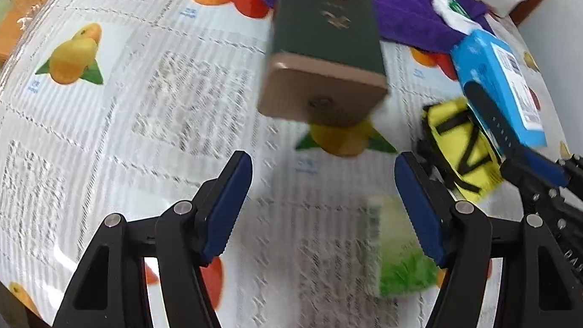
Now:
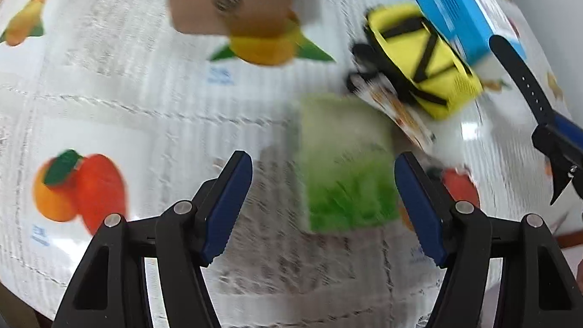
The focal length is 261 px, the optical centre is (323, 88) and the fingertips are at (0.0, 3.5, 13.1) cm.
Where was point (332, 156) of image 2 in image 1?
[401, 242]
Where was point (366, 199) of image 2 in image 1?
[419, 272]
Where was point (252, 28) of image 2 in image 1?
[332, 120]
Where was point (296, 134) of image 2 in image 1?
[374, 224]
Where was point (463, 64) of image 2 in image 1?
[495, 153]
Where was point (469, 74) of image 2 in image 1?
[499, 162]
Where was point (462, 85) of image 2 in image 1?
[494, 174]
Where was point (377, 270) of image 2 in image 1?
[414, 319]
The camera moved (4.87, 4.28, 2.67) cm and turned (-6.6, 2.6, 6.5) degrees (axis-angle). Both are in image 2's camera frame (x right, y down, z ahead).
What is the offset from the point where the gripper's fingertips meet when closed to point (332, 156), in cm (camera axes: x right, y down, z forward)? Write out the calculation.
Match in image 1: (401, 242)
Lens distortion: too large to triangulate
Estimated depth ≈ 12.6 cm
Right of the camera = (x - centre x) · depth / focal length = (332 - 323) · 12.6 / 261 = 0.4 cm
Down from the camera = (y - centre y) · depth / focal length = (156 - 88) · 12.6 / 261 = 3.3 cm
From the fingertips = (right, down, depth) - fingertips = (0.4, 3.3, 12.6) - (0.0, 3.5, 13.1) = (0.4, -0.2, -0.5) cm
Between the fingers? yes
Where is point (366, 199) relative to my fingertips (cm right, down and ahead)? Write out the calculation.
Match in image 1: (419, 272)
Lens distortion: too large to triangulate
Estimated depth ≈ 12.6 cm
Right of the camera ≈ 2.3 cm
Down from the camera ≈ 5.8 cm
From the fingertips = (right, down, depth) - fingertips = (2.3, 5.8, 12.6) - (0.0, 3.5, 13.1) = (2.3, 2.3, -0.5) cm
Between the fingers? no
